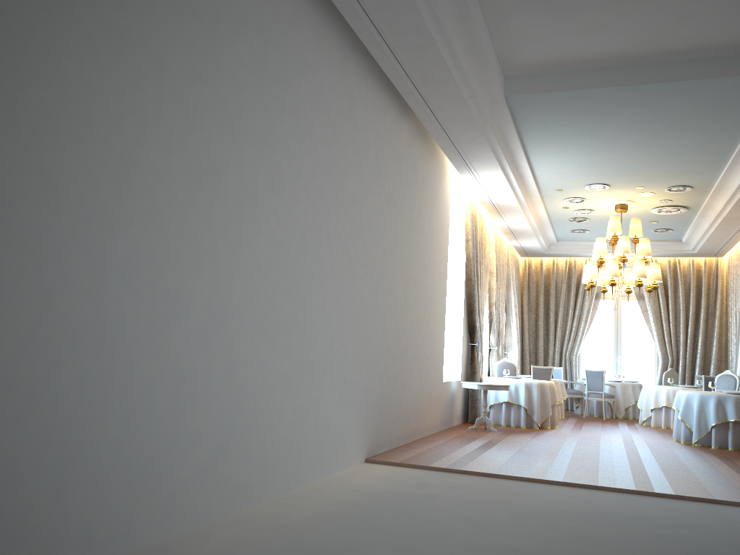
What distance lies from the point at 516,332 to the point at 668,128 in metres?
8.38

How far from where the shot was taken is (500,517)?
4.80 metres

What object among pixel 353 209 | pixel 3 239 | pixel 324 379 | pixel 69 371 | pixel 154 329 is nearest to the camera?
pixel 3 239

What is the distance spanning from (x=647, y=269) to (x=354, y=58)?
8.24 m

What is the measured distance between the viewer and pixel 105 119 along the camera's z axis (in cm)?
328

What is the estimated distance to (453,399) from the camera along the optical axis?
10945 mm

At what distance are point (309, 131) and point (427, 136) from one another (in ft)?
12.9

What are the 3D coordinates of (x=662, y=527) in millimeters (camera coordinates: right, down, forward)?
(2167, 1857, 4752)

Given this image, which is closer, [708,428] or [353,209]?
[353,209]

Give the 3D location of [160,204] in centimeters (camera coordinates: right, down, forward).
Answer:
(-121, -42, 369)

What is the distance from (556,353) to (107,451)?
1508 centimetres

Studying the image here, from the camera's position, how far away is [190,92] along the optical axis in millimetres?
3946

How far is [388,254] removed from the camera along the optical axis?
7.58m

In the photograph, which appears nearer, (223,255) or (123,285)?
(123,285)

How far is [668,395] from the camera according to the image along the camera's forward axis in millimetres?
12976

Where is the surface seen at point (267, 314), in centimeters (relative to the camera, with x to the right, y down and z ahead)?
(-78, 28, 487)

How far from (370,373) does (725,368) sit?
12.5 m

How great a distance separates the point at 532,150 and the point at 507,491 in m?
5.61

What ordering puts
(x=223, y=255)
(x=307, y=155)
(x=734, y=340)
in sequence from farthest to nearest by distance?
(x=734, y=340), (x=307, y=155), (x=223, y=255)

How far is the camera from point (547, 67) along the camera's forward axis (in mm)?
7482

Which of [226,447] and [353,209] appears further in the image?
[353,209]

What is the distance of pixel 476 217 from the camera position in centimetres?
1197

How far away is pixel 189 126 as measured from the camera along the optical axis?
12.9ft
